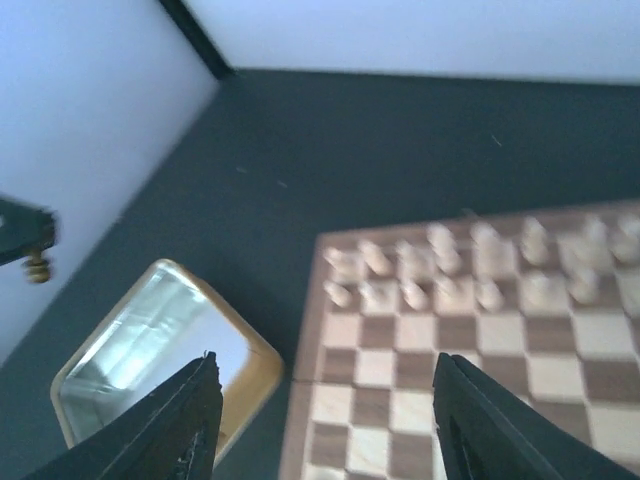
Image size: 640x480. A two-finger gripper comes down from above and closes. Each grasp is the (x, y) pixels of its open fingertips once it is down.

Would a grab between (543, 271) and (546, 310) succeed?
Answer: Yes

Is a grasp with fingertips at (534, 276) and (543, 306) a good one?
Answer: Yes

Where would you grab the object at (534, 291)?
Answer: [[534, 271], [547, 311]]

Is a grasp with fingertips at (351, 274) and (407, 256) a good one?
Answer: Yes

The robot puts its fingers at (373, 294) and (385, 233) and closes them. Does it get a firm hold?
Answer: Yes

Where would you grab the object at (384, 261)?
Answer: [[345, 267], [411, 257]]

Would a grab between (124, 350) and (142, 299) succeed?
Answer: No

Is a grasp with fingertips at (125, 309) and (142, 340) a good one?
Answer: Yes

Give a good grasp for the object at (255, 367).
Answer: [[207, 312], [229, 288]]

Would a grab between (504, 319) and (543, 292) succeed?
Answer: No

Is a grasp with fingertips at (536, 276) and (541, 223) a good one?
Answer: Yes

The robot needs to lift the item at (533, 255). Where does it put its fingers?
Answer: [[526, 220], [540, 279]]

